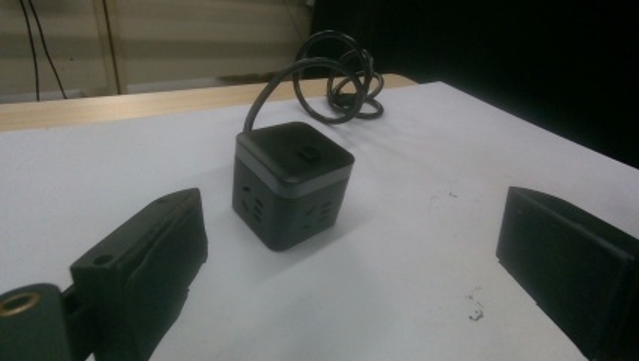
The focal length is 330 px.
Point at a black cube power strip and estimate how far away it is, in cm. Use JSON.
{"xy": [294, 167], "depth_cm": 18.6}
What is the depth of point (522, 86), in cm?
70.0
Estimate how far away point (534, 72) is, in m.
0.676
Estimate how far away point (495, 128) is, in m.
0.474
